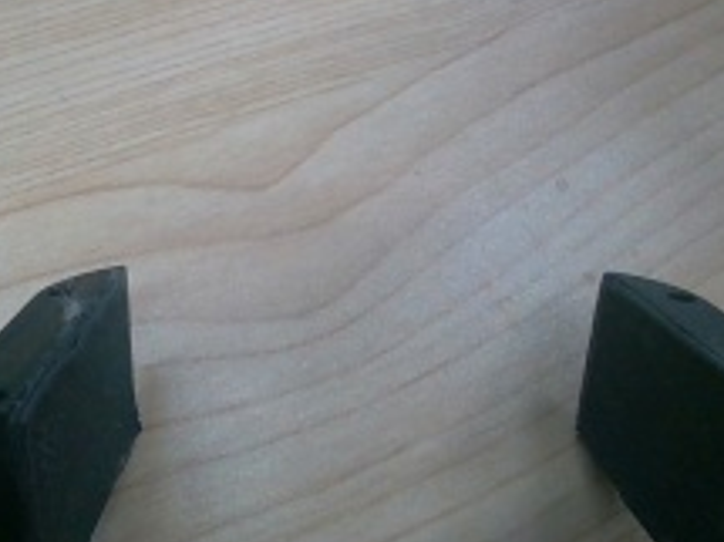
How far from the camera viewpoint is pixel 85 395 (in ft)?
0.240

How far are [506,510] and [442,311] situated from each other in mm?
31

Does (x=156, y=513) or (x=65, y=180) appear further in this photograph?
(x=65, y=180)

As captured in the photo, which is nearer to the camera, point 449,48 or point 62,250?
point 62,250

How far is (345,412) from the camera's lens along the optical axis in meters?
0.106

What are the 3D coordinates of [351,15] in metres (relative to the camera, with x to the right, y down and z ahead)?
(-0.002, -0.051, 0.147)

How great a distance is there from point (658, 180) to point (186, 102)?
8.5 cm

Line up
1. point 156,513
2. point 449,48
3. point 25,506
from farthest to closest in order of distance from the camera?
point 449,48 → point 156,513 → point 25,506

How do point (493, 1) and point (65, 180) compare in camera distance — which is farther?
point (493, 1)

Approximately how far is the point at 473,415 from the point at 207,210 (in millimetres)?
54

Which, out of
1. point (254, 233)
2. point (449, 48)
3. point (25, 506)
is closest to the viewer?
point (25, 506)

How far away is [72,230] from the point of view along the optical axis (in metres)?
0.118

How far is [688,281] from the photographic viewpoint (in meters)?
0.122

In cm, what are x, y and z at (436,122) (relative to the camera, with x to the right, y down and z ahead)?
(1.3, -2.7, 13.5)

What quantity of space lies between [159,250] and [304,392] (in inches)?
1.33

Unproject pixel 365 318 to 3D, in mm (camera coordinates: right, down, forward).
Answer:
(0, 7, 114)

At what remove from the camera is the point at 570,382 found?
0.367 feet

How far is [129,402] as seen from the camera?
0.322 ft

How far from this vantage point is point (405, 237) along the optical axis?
12.2 cm

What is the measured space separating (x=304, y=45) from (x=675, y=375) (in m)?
0.095

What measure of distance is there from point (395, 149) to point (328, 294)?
0.103 ft

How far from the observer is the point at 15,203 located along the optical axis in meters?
0.119

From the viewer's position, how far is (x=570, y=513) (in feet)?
0.334
